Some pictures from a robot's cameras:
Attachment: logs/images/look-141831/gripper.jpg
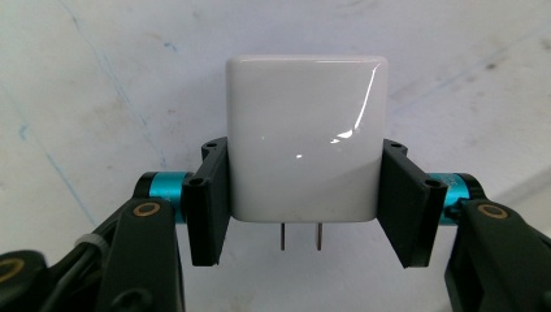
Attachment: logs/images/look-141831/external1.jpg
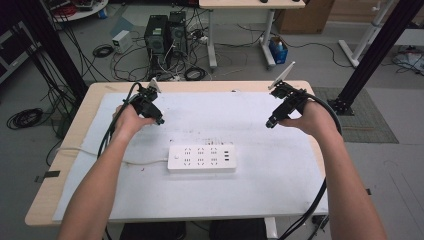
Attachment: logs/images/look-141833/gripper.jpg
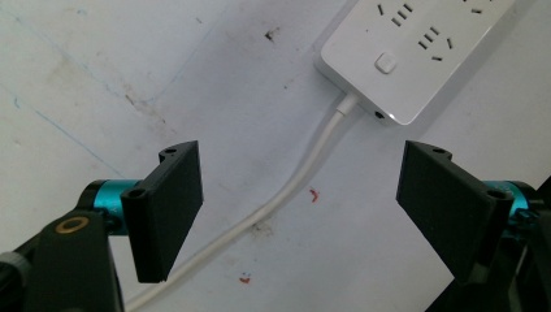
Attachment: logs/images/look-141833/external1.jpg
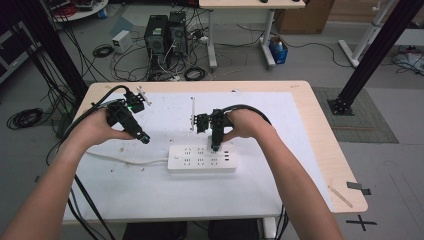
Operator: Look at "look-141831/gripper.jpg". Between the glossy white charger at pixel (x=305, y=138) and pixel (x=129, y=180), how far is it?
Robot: About 11.2 centimetres apart.
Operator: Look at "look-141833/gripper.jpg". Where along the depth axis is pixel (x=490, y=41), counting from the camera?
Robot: Depth: 22.7 centimetres.
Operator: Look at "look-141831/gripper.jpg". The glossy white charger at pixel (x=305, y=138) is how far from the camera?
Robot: Its depth is about 8.9 centimetres.
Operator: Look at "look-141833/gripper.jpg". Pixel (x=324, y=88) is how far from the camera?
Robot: It's roughly 23.0 centimetres from the lens.
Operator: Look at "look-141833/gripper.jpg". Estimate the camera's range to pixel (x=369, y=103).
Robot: About 20.8 centimetres from the camera.
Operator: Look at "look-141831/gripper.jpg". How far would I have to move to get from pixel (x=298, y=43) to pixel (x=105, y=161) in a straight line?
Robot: Roughly 12.2 centimetres.
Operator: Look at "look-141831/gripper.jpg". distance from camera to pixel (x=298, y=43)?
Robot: Around 15.0 centimetres.
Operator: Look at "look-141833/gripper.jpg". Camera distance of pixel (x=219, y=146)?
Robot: It's roughly 23.4 centimetres from the lens.
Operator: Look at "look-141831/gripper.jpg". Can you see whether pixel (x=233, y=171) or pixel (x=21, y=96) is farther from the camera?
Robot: Pixel (x=21, y=96) is more distant.
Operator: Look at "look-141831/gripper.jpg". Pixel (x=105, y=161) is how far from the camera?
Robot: I'd say 15.2 centimetres.
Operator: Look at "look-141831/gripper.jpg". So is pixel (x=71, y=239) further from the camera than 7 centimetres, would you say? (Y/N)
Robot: Y
